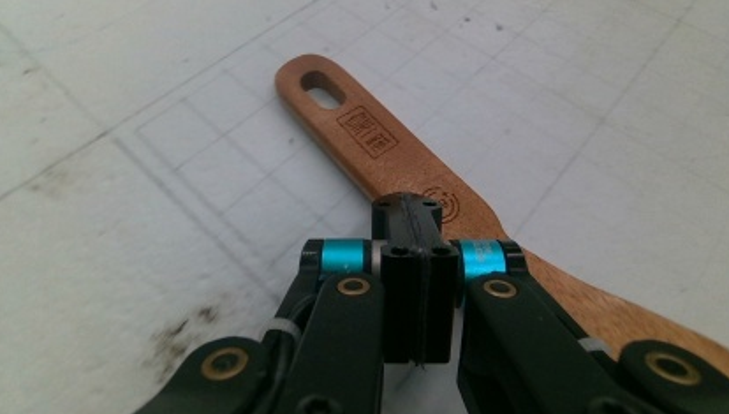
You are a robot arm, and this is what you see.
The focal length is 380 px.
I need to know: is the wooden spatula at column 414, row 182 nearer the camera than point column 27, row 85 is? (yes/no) yes
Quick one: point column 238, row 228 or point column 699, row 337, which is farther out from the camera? Between point column 699, row 337 and point column 238, row 228, the one lying at greater depth is point column 238, row 228.
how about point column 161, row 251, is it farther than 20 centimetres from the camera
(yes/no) no
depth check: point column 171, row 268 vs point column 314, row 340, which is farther For point column 171, row 268 versus point column 314, row 340, the deeper object is point column 171, row 268.
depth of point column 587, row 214 The estimated depth of point column 587, row 214 from the camera is 12.1 centimetres.
